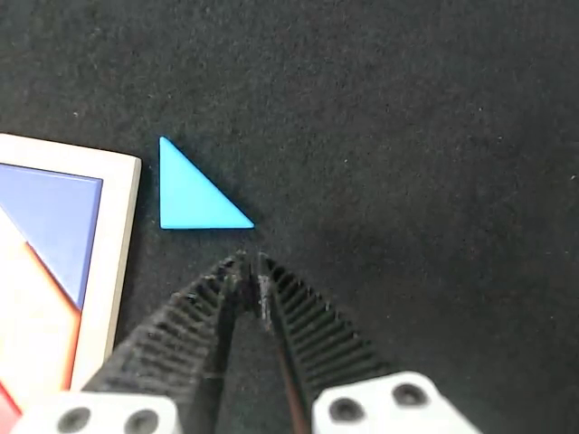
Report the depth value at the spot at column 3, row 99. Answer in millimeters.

157 mm

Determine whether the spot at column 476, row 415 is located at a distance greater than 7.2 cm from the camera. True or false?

true

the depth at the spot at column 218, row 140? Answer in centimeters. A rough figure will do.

16 cm

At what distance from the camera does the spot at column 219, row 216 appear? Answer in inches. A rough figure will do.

6 in

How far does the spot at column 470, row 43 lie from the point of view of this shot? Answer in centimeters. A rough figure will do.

17 cm

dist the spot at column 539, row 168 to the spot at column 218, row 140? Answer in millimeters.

132 mm

